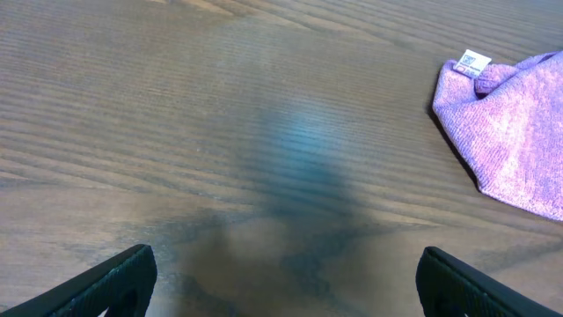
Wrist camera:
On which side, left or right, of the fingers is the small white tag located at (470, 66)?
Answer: Right.
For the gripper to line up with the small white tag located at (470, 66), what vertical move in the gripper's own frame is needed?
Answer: Up: 3.2 centimetres.
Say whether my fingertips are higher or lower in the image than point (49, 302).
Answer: Higher.
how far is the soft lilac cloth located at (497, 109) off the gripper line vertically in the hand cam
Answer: Up: 0.6 centimetres.
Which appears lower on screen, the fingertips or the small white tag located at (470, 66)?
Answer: The fingertips.
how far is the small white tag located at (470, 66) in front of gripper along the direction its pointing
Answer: 21.2 centimetres.
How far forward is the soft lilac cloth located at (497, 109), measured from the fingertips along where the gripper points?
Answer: 15.8 centimetres.
